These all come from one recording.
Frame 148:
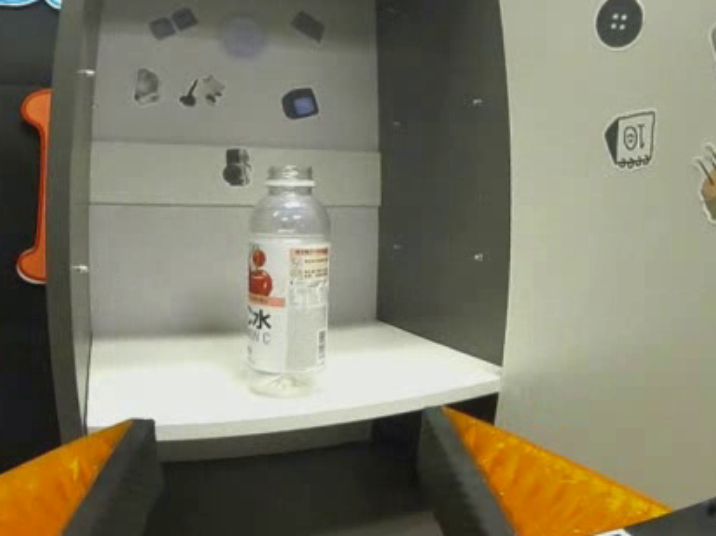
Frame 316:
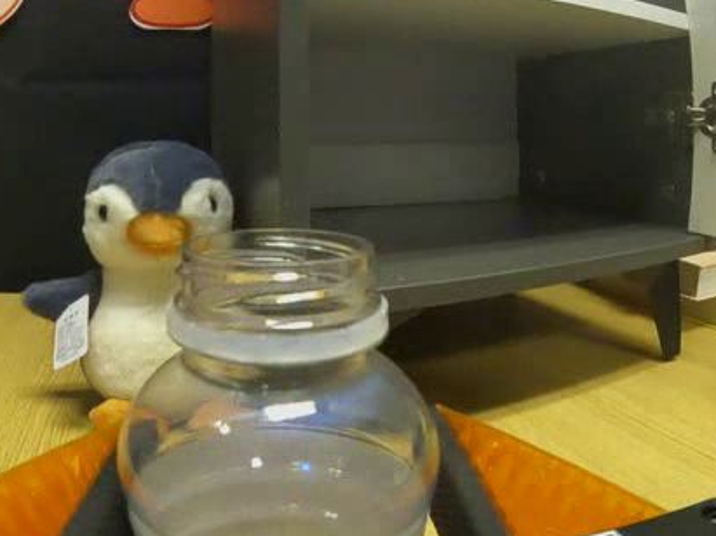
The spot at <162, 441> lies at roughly 9.9cm from the camera.
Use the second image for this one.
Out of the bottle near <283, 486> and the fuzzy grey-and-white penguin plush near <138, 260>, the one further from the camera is the fuzzy grey-and-white penguin plush.
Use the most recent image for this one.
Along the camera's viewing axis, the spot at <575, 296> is 67.1cm out.
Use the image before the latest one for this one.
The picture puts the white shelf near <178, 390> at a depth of 42.6cm.
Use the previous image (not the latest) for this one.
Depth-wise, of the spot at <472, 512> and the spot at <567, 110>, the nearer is the spot at <472, 512>.
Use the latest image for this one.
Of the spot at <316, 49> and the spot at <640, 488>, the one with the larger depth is the spot at <316, 49>.
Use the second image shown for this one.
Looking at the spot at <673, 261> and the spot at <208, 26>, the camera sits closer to the spot at <673, 261>.
